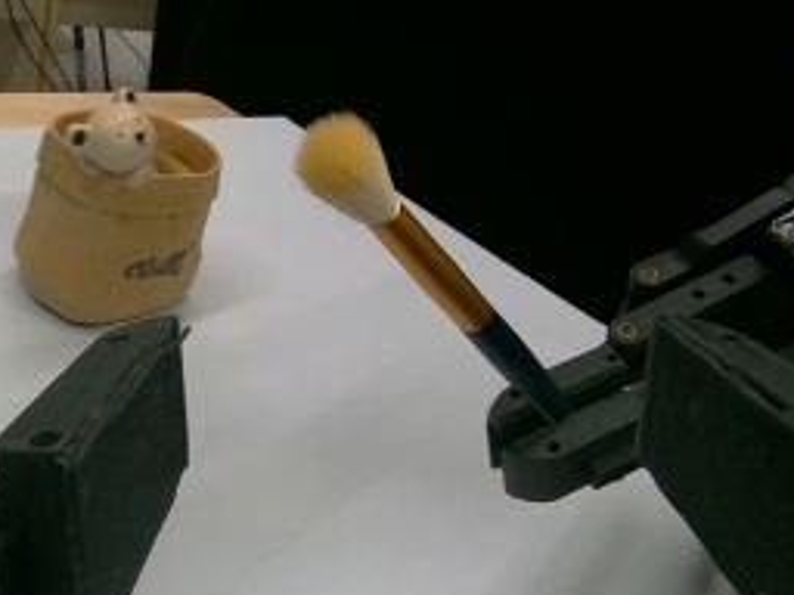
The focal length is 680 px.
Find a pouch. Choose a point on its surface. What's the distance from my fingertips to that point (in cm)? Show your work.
Where the fingertips would meet: pixel (402, 364), depth ≈ 11.4 cm
Pouch: pixel (119, 227), depth ≈ 28.0 cm
Ahead = object depth - fingertip depth = 28.0 - 11.4 = 16.6 cm
Right of the fingertips ≈ -10.3 cm
Down from the fingertips ≈ -4.6 cm
Total distance = √(ahead² + right² + down²) = √(16.6² + (-10.3)² + (-4.6)²) = 20.1 cm
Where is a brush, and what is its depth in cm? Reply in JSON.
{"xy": [417, 252], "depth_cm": 11.3}
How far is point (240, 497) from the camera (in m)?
0.256
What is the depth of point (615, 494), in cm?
33.3
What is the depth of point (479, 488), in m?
0.305
